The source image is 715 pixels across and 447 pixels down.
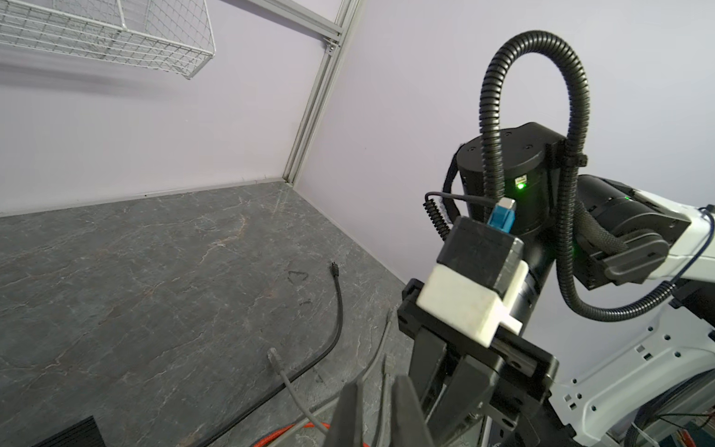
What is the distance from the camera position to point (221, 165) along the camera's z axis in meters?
0.757

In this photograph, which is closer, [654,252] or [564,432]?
[654,252]

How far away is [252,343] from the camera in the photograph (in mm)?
471

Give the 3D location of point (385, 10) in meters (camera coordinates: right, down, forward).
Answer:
(0.070, -0.477, 0.749)

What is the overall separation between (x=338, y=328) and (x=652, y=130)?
2.160 ft

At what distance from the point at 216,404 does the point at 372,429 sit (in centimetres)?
21.1

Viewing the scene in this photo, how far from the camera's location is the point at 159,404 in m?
0.364

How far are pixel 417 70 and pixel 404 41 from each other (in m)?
0.072

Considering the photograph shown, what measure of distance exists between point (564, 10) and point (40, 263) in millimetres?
934

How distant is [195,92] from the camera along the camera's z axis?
61.6cm

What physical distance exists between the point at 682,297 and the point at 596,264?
0.845 ft

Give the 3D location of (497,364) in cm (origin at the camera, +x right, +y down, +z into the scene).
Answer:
(8.1, 7.6, 17.9)

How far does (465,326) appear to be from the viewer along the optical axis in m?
0.128

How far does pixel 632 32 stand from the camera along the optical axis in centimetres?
54.0

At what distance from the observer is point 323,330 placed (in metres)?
0.547

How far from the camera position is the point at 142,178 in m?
0.620

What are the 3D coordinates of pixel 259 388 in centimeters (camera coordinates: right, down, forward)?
(-12.9, 20.5, 42.5)

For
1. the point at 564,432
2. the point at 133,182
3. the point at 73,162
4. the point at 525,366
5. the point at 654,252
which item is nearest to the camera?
the point at 525,366

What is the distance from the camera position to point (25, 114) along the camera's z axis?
0.448 m

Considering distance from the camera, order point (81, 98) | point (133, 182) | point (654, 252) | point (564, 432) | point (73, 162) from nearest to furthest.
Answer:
point (654, 252)
point (564, 432)
point (81, 98)
point (73, 162)
point (133, 182)

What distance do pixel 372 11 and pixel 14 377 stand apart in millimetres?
858

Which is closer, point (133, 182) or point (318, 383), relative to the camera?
point (318, 383)

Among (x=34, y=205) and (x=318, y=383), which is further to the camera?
(x=34, y=205)
